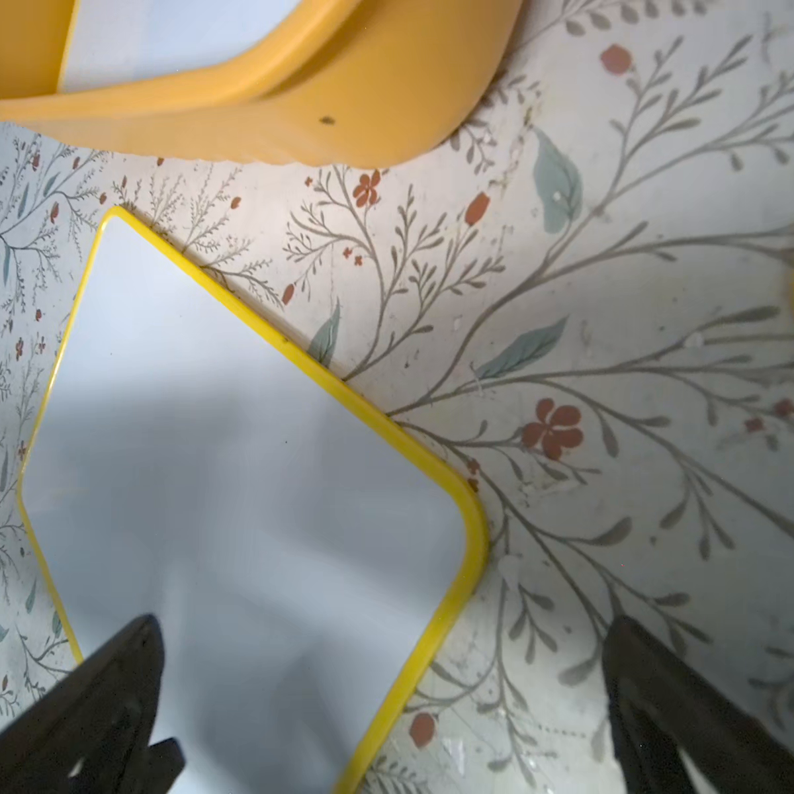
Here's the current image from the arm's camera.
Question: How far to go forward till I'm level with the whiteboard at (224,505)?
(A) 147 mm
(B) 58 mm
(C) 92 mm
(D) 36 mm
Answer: (C)

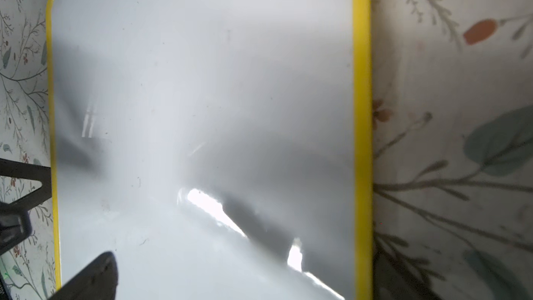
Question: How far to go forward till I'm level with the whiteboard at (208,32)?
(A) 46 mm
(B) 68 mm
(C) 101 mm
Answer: (B)

